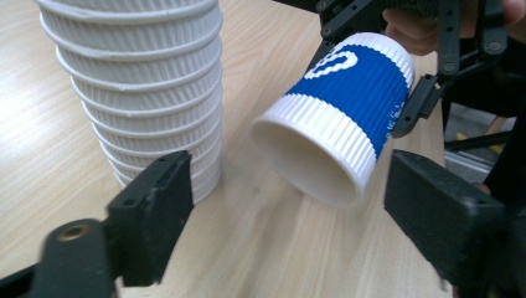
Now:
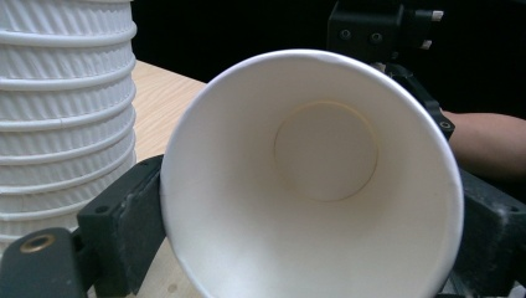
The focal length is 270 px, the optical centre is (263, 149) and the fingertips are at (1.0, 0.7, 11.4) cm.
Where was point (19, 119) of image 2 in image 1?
[132, 11]
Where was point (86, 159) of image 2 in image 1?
[187, 58]
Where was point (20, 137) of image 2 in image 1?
[134, 31]
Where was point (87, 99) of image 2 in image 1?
out of view
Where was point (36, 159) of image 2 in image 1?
[148, 55]
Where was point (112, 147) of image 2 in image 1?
[206, 46]
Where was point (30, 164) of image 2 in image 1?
[143, 61]
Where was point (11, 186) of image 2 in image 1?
[131, 84]
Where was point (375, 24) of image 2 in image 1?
out of view
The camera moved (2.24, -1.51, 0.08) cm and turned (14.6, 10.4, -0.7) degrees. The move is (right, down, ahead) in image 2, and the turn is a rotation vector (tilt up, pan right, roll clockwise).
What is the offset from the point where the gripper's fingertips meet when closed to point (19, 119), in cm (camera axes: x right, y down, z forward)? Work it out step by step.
Match in image 1: (132, 11)
Lens distortion: small
With the camera's turn undone = (132, 11) rotated by (-14.6, -10.4, 0.7) degrees = (83, 78)
Parallax in x = 83 − 19 = 64 px
Pixels from centre = 83 − 263 = -180 px
Depth = (focal length × move right − pixels from centre × move ahead) / parallax = (270 × 2.24 − (-180) × 0.08) / 64 = (604.8 − (-14.4)) / 64 = 619.2 / 64 = 9.7 cm
Right of the camera = (x − centre x) × depth / focal length = (19 − 263) × 9.7 / 270 = -8.8 cm
Down from the camera = (y − centre y) × depth / focal length = (119 − 149) × 9.7 / 270 = -1.1 cm
Offset = (right, down, depth) − fingertips = (-8.8, -1.1, 9.7) − (1.0, 0.7, 11.4) = (-9.8, -1.8, -1.7) cm
Between the fingers? no
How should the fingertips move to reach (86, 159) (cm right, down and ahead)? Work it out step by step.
Match in image 1: (187, 58)
Lens distortion: small
With the camera's turn undone = (187, 58) rotated by (-14.6, -10.4, 0.7) degrees = (137, 125)
Parallax in x = 137 − 86 = 51 px
Pixels from centre = 137 − 263 = -126 px
Depth = (focal length × move right − pixels from centre × move ahead) / parallax = (270 × 2.24 − (-126) × 0.08) / 51 = (604.8 − (-10.08)) / 51 = 614.88 / 51 = 12.1 cm
Right of the camera = (x − centre x) × depth / focal length = (86 − 263) × 12.1 / 270 = -7.9 cm
Down from the camera = (y − centre y) × depth / focal length = (159 − 149) × 12.1 / 270 = 0.4 cm
Offset = (right, down, depth) − fingertips = (-7.9, 0.4, 12.1) − (1.0, 0.7, 11.4) = (-8.9, -0.3, 0.7) cm
Between the fingers? no
